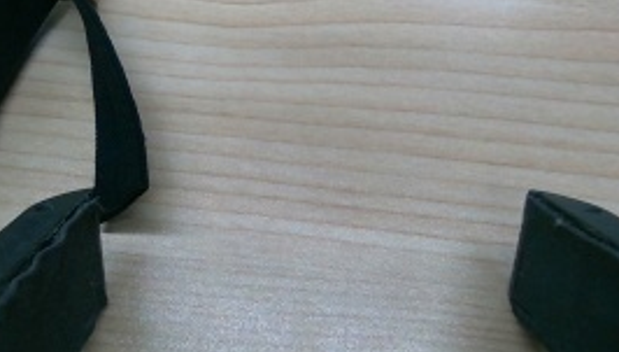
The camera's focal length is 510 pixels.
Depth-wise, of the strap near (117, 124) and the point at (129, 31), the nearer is the strap near (117, 124).
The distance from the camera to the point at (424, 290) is 10.9 cm.
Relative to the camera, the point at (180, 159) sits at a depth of 12.0 cm.
